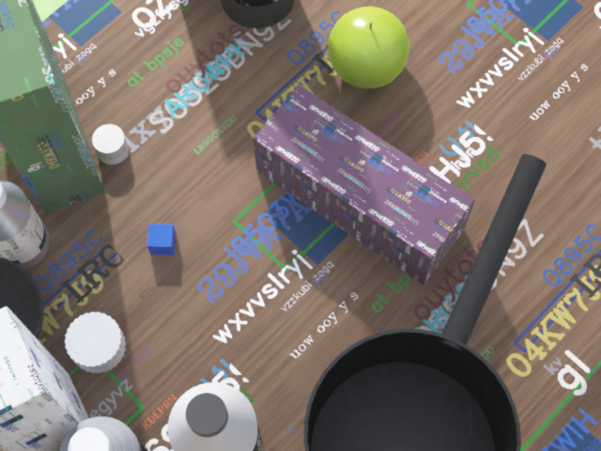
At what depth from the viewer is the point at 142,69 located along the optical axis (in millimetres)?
1074

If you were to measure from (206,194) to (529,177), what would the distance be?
12.09 inches

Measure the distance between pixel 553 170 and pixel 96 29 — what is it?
473 millimetres

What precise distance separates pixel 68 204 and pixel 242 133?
0.587ft

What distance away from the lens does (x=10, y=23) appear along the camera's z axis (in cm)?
84.5

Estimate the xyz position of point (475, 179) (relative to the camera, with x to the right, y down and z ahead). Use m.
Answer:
(0.166, -0.043, 1.029)

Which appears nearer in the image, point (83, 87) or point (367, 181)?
point (367, 181)

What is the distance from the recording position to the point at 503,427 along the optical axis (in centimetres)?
89.2

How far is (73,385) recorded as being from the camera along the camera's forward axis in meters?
0.958

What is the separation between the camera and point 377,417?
945 millimetres

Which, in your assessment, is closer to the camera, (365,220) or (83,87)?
(365,220)

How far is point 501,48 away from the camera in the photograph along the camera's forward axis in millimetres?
1079

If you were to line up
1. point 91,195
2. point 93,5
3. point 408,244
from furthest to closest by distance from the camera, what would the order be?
1. point 93,5
2. point 91,195
3. point 408,244

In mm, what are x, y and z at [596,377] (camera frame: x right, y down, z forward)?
(262, 134, 960)

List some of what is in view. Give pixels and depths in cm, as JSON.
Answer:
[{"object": "cap", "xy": [95, 342], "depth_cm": 94.8}, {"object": "box", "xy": [362, 183], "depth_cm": 94.9}]

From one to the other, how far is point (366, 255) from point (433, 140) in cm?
13.4

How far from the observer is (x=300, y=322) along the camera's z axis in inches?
38.58

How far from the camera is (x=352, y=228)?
0.990 metres
